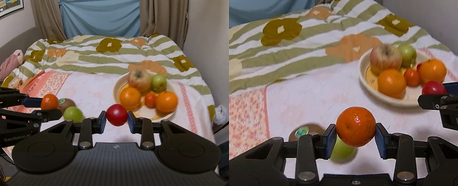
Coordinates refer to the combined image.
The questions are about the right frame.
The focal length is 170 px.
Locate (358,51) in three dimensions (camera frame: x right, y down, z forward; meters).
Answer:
(0.067, -0.195, 0.766)

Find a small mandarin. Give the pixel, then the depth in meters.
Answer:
[356, 126], 0.136 meters

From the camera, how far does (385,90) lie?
0.313 m

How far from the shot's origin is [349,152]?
0.240 m

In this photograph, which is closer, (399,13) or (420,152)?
(420,152)

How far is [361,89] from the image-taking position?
363 mm

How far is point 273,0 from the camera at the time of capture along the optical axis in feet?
3.975

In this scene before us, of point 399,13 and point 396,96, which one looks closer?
point 396,96

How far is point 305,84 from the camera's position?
38.4cm

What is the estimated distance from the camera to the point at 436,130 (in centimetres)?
28.1

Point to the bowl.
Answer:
(365, 81)

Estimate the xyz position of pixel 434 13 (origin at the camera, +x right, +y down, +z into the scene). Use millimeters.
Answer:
(615, -548, 934)

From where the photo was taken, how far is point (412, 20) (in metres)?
1.164

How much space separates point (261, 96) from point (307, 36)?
558mm

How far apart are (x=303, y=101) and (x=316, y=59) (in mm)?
413

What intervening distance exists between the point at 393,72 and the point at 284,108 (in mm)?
233

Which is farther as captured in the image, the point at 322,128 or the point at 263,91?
the point at 263,91

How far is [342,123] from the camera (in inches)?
5.59

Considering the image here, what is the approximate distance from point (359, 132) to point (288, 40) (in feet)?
2.719
